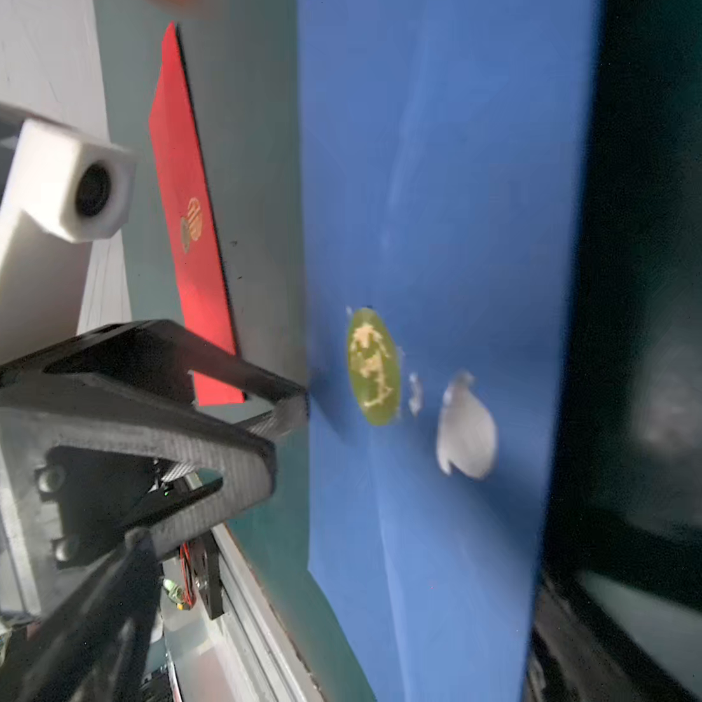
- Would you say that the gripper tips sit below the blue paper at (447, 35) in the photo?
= yes
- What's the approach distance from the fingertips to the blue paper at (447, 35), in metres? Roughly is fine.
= 0.04
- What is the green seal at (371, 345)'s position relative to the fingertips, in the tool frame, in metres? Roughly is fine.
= right: 0.02 / up: 0.02 / forward: 0.05
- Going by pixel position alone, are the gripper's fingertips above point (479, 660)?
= yes
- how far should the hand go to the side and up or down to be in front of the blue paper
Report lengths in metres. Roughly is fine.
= right: 0.03 / up: 0.10
